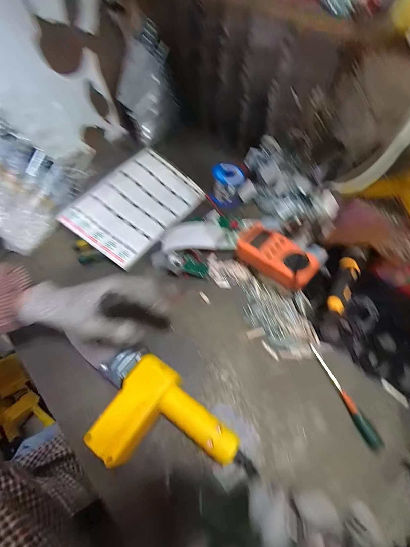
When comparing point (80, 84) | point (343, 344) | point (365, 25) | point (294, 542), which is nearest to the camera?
point (294, 542)

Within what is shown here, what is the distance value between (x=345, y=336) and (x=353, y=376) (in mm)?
58

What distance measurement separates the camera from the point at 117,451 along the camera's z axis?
274mm

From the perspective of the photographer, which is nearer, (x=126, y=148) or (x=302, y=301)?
(x=302, y=301)

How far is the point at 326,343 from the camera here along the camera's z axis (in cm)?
38.7

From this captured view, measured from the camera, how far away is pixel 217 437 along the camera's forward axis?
11.13 inches

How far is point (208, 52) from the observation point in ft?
1.986

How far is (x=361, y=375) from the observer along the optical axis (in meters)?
0.364

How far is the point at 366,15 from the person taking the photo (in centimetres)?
28.0

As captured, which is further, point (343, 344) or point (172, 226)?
point (172, 226)

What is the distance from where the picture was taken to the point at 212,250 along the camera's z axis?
46.1cm

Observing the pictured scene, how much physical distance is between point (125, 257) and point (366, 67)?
1.867ft

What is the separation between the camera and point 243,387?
35.8 cm

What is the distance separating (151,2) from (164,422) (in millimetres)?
817

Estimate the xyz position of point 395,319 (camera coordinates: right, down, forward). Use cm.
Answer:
(31.3, 7.6, 41.2)

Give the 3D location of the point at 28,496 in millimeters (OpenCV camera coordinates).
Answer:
(-191, 240, 270)

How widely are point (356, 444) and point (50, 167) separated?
2.095 ft

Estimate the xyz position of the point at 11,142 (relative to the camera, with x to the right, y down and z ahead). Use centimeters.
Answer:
(-30.4, -20.6, 39.3)

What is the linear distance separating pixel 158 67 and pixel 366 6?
1.463 ft

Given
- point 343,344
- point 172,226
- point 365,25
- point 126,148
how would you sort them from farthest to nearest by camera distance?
point 126,148 > point 172,226 > point 343,344 > point 365,25

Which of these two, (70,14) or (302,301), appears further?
(70,14)

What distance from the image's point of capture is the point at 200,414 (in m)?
0.298

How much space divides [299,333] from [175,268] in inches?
9.08
